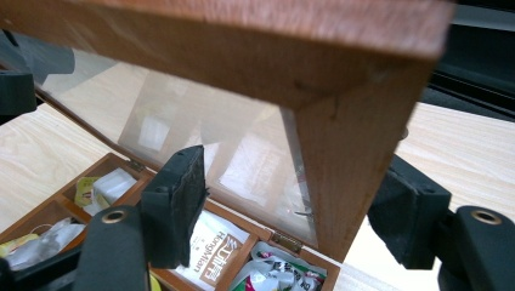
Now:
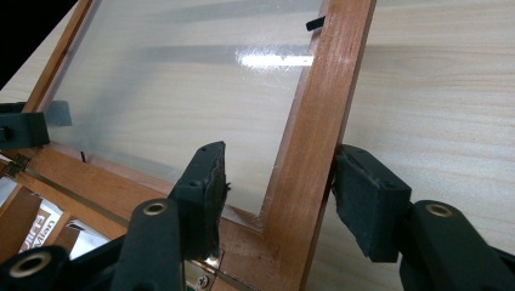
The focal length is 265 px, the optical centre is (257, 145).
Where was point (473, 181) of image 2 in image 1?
hidden
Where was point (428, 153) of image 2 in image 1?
hidden
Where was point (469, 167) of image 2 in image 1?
hidden
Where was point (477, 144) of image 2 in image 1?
hidden
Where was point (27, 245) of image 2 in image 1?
hidden
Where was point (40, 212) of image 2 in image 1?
hidden
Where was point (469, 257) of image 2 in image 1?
on the gripper
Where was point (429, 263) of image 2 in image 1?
on the gripper
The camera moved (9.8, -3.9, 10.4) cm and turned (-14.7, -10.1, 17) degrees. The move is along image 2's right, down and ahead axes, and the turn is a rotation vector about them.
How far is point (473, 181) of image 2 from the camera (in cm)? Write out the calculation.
Match in image 1: hidden, so can't triangulate
Estimated depth ~ 12.3 cm
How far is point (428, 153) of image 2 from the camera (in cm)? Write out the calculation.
Match in image 1: hidden, so can't triangulate
Estimated depth ~ 13.7 cm
